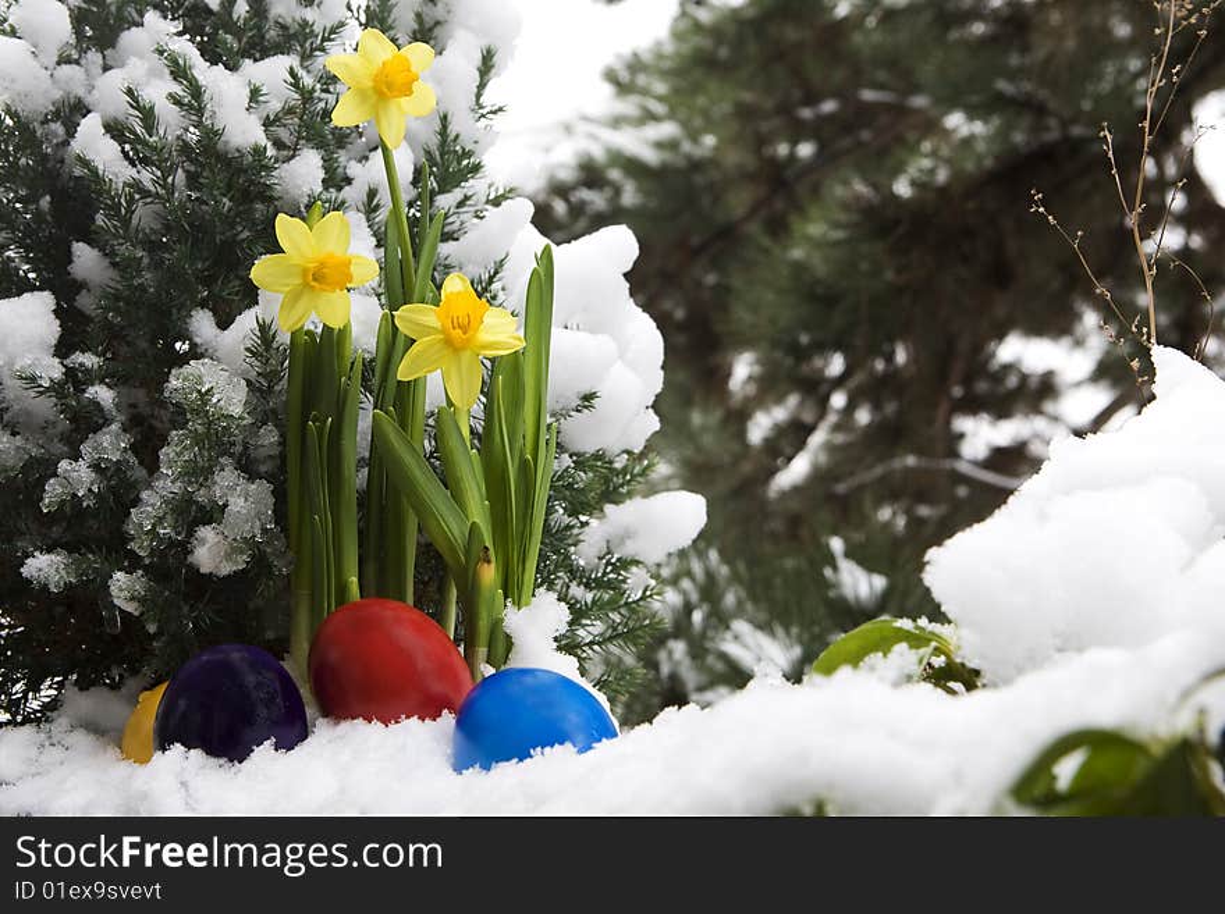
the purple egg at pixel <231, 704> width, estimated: 4.0 cm
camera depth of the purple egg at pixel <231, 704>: 57.7 cm
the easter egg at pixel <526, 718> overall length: 5.1 cm
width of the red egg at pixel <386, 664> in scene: 4.3 cm
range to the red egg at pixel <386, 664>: 59.9 cm
